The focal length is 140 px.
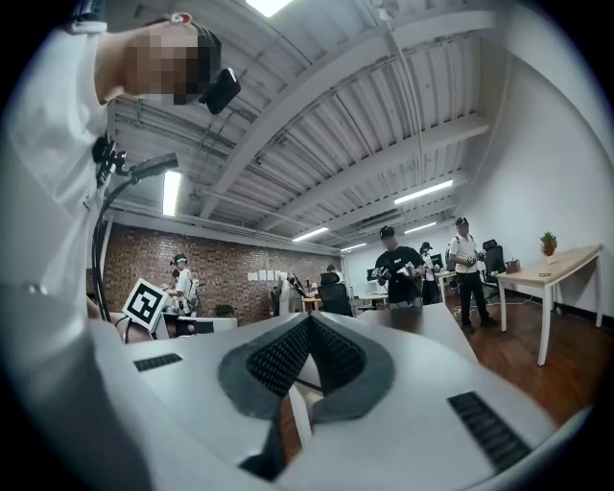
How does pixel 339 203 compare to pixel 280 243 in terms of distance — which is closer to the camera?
pixel 339 203

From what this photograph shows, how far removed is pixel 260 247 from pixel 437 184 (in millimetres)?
4639

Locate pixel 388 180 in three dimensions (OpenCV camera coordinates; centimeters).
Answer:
(173.9, -135.0, 278.5)

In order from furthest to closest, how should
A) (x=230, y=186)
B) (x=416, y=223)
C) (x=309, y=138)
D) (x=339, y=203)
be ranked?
1. (x=416, y=223)
2. (x=339, y=203)
3. (x=230, y=186)
4. (x=309, y=138)

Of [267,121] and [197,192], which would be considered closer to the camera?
[267,121]

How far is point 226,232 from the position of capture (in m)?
3.56

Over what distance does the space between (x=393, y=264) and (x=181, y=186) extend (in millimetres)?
3614

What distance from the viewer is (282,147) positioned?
73.09 inches

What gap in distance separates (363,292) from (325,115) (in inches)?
117.40

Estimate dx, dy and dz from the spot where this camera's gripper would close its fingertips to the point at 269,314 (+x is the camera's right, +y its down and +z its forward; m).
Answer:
(-1.130, 2.027, 3.777)

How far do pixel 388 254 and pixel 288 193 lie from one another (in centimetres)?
230.6

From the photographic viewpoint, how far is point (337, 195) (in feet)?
10.57

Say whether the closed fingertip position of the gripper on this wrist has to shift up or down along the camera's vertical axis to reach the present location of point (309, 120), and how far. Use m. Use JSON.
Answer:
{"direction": "up", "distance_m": 1.590}

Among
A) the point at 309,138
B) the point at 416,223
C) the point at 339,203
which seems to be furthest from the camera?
the point at 416,223

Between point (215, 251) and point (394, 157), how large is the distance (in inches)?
164.85

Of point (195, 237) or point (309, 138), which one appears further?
point (195, 237)

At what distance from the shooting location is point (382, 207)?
11.461 ft

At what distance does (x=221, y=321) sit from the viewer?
0.21 meters

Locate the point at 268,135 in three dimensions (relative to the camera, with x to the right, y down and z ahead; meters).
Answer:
(-0.425, -1.136, 1.304)

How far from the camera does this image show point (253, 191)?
9.032ft

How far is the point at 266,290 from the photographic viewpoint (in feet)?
13.35

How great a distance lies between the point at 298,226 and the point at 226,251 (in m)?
2.34

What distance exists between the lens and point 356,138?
180.0cm

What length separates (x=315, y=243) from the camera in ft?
17.69

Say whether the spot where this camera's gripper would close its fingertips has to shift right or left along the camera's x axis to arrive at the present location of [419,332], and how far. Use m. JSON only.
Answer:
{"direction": "right", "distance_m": 0.648}

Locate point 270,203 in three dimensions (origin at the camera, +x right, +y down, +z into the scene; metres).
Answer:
(-0.897, -0.915, 3.280)

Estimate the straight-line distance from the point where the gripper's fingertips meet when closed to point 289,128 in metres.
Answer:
2.10
